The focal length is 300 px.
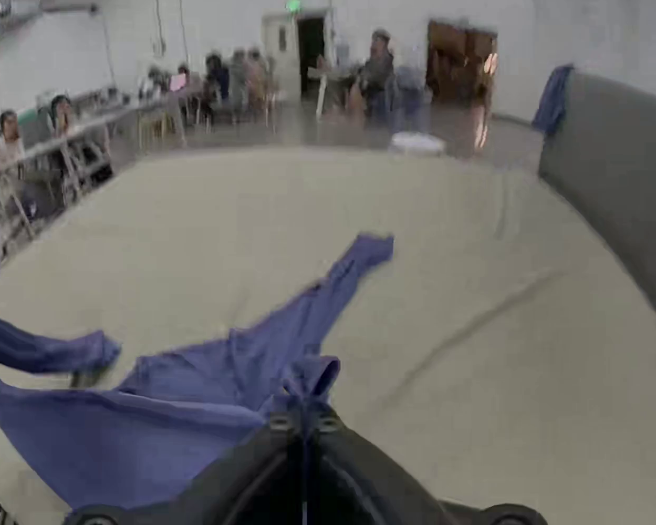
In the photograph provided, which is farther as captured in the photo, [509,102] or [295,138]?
[509,102]

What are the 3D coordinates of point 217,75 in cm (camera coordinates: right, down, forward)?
(-162.0, -288.6, 380.0)

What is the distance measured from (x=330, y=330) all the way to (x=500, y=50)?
7.698m

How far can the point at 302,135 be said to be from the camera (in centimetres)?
360.8

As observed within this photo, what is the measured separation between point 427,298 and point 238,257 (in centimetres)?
39.7

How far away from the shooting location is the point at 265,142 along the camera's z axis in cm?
338.5

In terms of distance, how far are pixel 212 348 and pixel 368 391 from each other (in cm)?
24.4

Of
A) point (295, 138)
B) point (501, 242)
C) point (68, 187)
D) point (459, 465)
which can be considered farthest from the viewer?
point (295, 138)

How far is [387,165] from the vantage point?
3.602ft

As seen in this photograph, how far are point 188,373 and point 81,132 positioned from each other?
177.4cm

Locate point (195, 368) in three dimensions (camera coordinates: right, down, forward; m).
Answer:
(-0.191, 0.153, 0.385)

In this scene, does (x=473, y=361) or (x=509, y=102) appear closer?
(x=473, y=361)

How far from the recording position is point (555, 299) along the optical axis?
508 mm

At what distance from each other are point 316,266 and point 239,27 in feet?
24.099

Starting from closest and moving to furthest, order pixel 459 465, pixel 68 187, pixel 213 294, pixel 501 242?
pixel 459 465, pixel 213 294, pixel 501 242, pixel 68 187

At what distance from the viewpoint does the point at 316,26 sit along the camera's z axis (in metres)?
5.281

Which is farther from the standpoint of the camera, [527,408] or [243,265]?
[243,265]

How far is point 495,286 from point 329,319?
0.346m

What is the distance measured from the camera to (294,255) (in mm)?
631

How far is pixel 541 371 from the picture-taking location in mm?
385

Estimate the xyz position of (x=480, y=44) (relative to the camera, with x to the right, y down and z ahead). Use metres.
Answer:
(3.573, -4.959, 5.101)

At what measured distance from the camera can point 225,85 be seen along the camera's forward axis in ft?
12.793

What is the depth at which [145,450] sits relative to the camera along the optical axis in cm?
24.8
